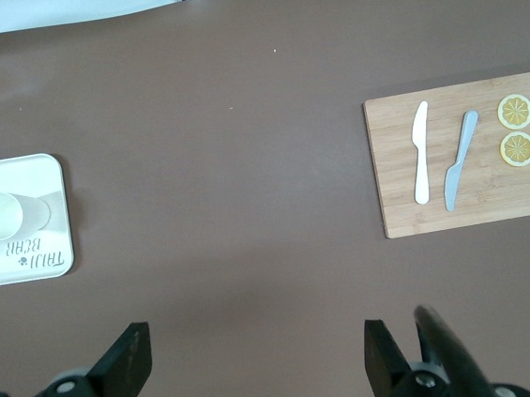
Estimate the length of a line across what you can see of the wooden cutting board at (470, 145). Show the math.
True span ≈ 23.7 cm
Edge pixels: (460, 85), (484, 221)
Span in pixels = √((484 - 460)² + (221 - 85)²) = 138 px
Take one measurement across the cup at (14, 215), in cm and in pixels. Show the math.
True span ≈ 7.0 cm
Edge pixels: (14, 194), (14, 235)
Span in pixels = 235 - 194 = 41 px
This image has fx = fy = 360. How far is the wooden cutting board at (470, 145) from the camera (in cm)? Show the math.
Depth = focal length · true span / span in pixels = 360 · 23.7 / 138 = 61.8 cm
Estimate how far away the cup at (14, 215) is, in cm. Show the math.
Depth = focal length · true span / span in pixels = 360 · 7.0 / 41 = 61.5 cm
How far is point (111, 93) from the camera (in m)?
0.650
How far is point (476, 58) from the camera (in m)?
0.630
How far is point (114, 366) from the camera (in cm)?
11.7
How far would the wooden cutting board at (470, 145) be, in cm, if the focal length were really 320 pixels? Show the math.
Depth = focal length · true span / span in pixels = 320 · 23.7 / 138 = 55.0 cm
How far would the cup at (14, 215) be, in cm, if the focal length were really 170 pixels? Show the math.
Depth = focal length · true span / span in pixels = 170 · 7.0 / 41 = 29.0 cm
